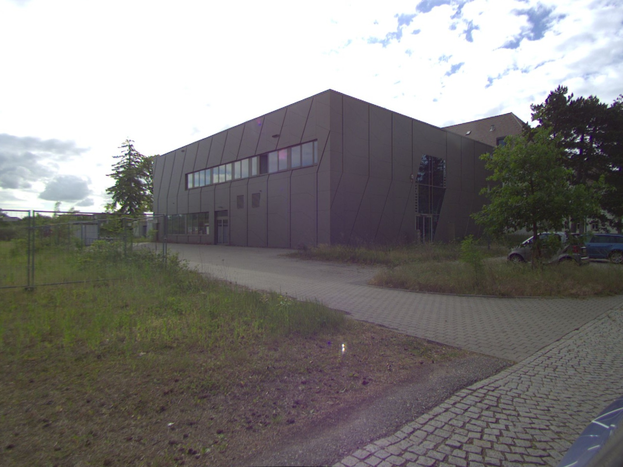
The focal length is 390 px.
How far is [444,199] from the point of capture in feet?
113

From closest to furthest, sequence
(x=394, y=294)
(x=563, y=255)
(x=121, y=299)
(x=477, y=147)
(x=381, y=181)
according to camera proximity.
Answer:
1. (x=121, y=299)
2. (x=394, y=294)
3. (x=563, y=255)
4. (x=381, y=181)
5. (x=477, y=147)

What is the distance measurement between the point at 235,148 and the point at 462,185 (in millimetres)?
20962

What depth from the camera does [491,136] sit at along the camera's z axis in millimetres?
58937

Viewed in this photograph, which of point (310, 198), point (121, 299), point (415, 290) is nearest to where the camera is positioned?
point (121, 299)

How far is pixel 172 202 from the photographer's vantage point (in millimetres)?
41906

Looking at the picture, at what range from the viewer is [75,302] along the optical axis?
7450mm

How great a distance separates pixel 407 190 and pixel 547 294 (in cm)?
2134

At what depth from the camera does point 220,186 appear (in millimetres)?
34241

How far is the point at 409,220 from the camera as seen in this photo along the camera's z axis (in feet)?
99.9

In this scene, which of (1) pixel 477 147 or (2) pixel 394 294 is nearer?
(2) pixel 394 294

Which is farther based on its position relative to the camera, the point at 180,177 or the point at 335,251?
the point at 180,177

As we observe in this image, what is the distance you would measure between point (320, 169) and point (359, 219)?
4288 mm

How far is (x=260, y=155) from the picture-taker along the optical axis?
30332 mm

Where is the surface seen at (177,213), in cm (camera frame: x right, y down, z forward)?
(-1452, -213, 4125)

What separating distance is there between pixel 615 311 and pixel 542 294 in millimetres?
1793

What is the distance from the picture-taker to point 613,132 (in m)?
42.6

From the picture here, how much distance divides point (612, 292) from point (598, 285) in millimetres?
368

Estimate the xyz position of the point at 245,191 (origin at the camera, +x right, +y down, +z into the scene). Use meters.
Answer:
(-5.42, -3.28, 31.28)

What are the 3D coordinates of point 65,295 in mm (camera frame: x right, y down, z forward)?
(-5370, 1305, 8203)

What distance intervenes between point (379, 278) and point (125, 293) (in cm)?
646

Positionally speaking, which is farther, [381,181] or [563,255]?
[381,181]

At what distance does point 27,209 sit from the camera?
9.32 meters
